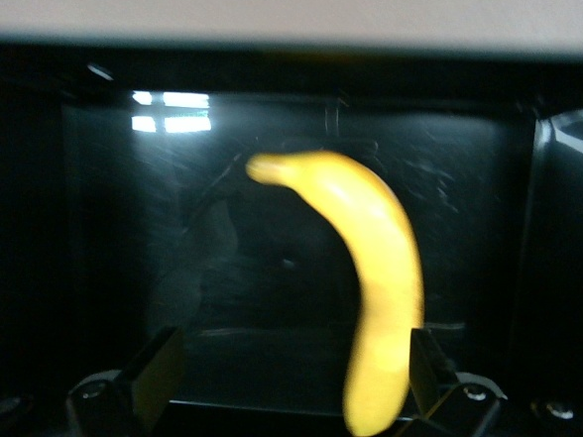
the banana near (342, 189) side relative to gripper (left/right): Right.
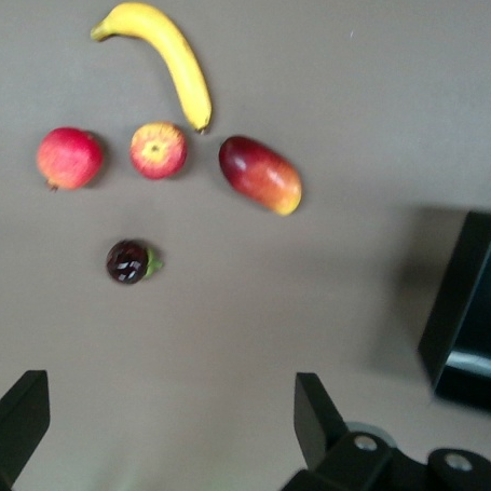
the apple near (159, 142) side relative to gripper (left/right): Left.
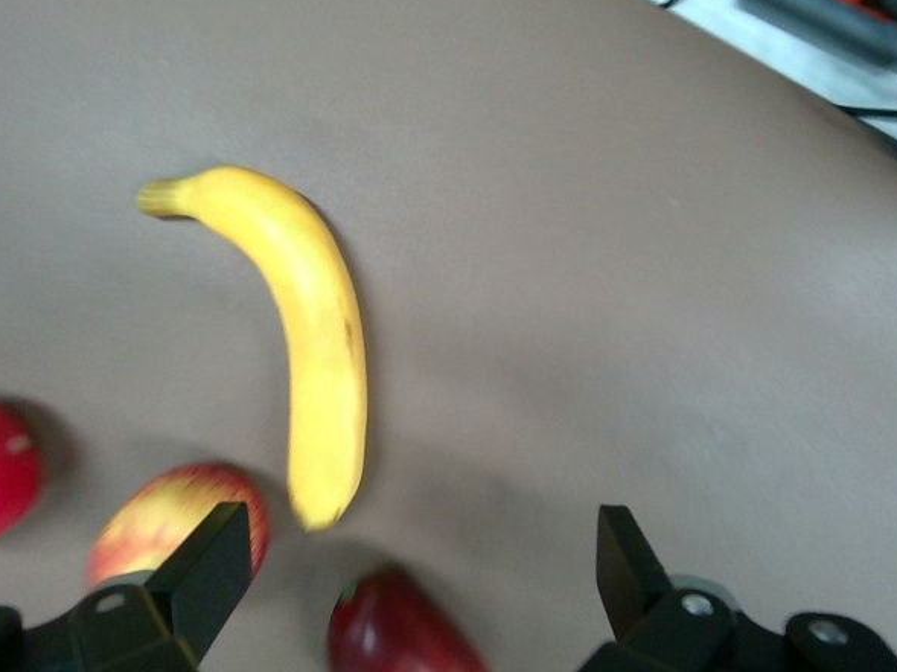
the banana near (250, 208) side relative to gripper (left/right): Left.
